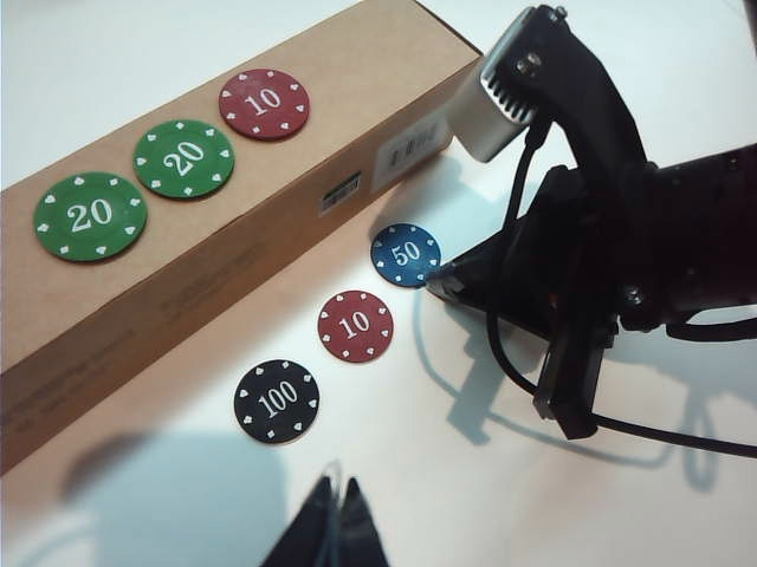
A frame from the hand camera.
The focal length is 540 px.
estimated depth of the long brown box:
20.5 cm
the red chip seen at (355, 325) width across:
3.8 cm
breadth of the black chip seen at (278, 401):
3.8 cm
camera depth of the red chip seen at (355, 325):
27.0 cm
